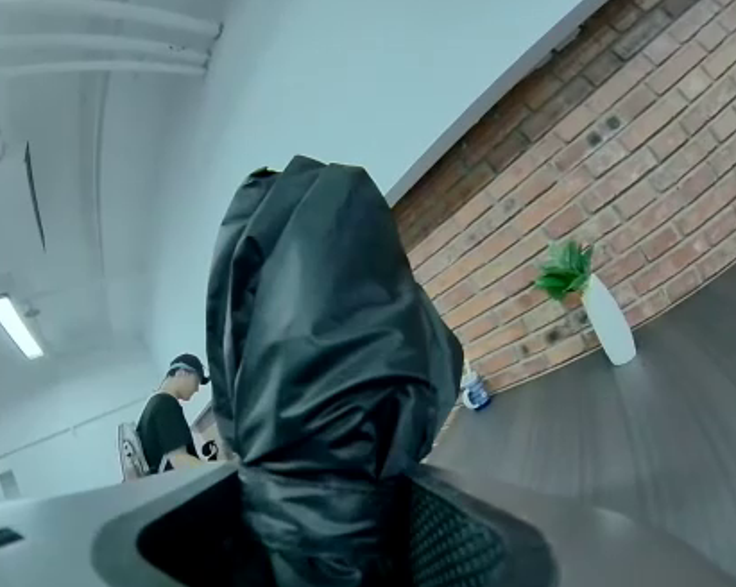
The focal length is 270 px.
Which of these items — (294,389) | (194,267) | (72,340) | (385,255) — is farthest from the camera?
(72,340)

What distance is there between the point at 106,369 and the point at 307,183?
15.024 feet

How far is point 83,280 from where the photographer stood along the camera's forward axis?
1.887 metres

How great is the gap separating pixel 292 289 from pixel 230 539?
84mm

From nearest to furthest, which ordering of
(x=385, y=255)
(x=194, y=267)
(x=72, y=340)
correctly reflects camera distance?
(x=385, y=255), (x=194, y=267), (x=72, y=340)

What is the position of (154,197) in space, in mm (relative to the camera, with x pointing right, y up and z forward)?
(-1749, 884, 1834)

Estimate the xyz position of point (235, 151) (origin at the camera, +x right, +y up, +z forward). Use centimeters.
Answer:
(-58.8, 68.7, 111.7)

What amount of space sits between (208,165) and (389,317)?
63.90 inches

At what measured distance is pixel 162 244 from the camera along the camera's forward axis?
1899 millimetres

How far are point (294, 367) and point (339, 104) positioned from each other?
3.143ft

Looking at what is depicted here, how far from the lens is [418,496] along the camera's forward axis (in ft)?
0.228

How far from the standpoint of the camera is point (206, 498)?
0.051 meters

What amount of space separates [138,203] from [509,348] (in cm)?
273.1

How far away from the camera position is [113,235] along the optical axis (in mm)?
1827

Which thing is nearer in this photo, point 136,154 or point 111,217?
point 136,154

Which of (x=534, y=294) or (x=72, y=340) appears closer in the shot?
(x=534, y=294)

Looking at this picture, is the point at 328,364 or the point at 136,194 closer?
the point at 328,364

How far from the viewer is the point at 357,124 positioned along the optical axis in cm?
77.9

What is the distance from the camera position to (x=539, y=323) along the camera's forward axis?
0.720 meters

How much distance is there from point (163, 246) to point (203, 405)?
1545 millimetres

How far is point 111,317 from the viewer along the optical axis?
8.448 feet

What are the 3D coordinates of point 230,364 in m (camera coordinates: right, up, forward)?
(-0.044, -0.022, 0.077)

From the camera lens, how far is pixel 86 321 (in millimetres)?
2277
